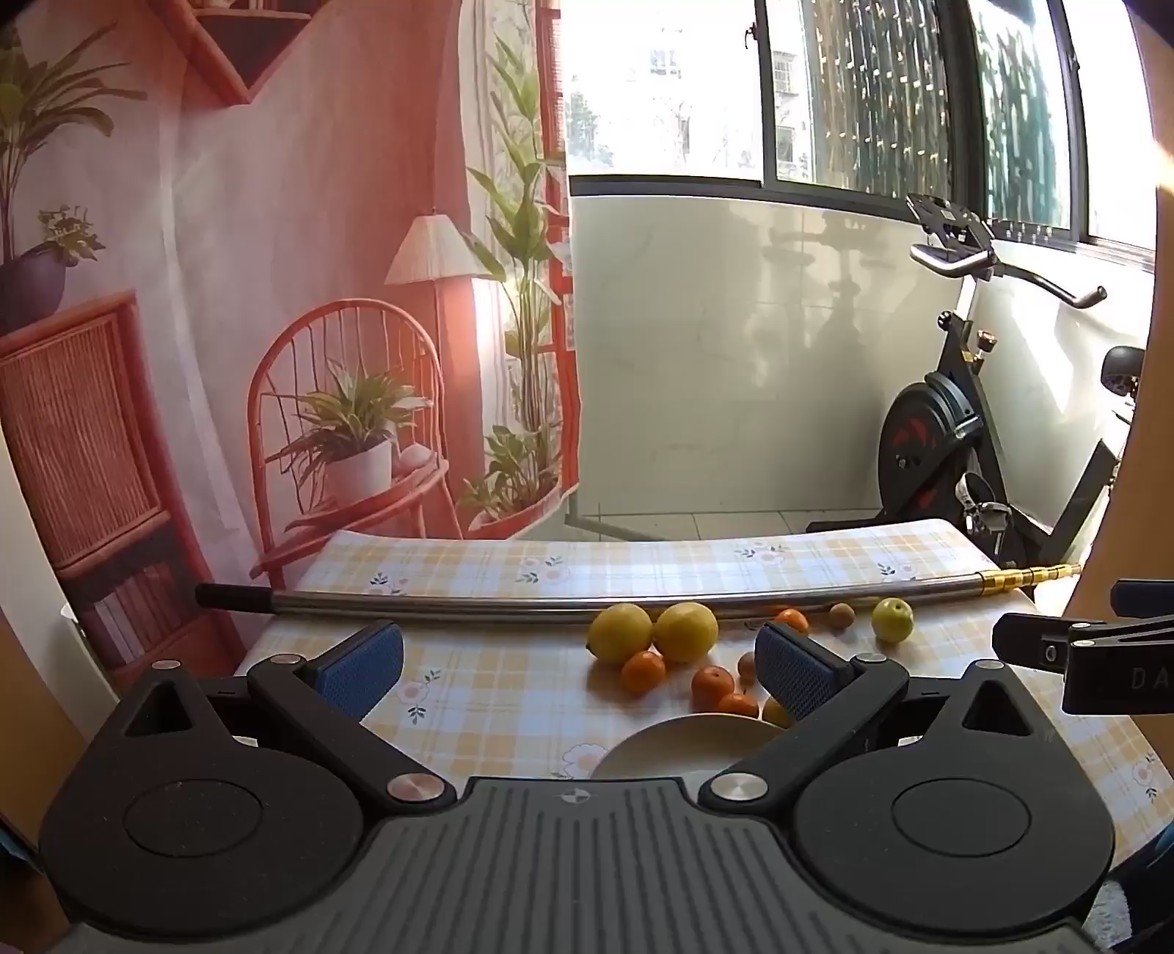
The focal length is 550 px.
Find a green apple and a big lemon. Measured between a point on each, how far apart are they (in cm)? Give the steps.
Green apple: at (890, 614), depth: about 48.4 cm
Big lemon: at (687, 627), depth: about 48.8 cm
Offset in the image plane: about 21.7 cm
Depth offset = 48.8 - 48.4 = 0.4 cm
Straight-line distance = sqrt(offset in the image plane^2 + depth offset^2) = sqrt(21.7^2 + 0.4^2) = 21.7 cm
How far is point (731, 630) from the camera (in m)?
0.54
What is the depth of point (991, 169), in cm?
120.6
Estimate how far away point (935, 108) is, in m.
1.24
